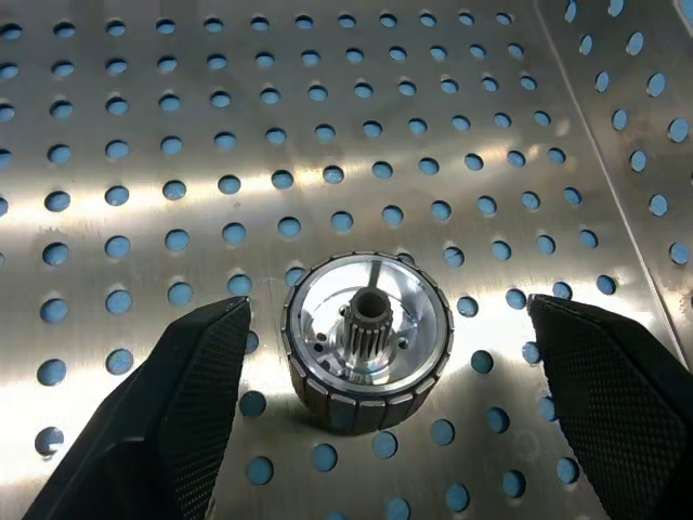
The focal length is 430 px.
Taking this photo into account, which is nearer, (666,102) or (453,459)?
(453,459)

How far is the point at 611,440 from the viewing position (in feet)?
0.241

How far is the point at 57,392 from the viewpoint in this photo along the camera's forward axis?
11.4 cm

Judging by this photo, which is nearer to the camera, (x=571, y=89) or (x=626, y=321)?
(x=626, y=321)

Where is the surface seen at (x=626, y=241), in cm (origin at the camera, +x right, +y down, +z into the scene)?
(9.9, -0.6, 14.6)

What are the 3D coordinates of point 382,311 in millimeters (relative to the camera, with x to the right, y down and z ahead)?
(10, 12, 99)

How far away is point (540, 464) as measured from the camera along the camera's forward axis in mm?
115

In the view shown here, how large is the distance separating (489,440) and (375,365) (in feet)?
0.151

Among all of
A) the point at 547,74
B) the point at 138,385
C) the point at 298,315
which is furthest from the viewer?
the point at 547,74

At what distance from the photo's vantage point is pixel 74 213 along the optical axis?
0.439 ft

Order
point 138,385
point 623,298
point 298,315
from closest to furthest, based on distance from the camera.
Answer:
point 138,385 < point 298,315 < point 623,298

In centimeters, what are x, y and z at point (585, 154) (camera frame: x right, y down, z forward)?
(9.2, -3.9, 15.8)

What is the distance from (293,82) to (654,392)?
0.146m

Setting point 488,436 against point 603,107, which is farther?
point 603,107

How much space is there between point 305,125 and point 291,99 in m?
0.013

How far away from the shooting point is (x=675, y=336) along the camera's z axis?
0.448 ft

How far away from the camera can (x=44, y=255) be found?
128 mm

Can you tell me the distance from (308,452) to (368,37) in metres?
0.154

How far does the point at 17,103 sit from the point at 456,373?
6.80 inches

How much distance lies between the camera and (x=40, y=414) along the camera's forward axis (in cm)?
11.1

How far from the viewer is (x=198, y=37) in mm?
165

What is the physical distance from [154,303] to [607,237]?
0.151 meters

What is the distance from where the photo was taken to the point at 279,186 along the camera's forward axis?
0.145m
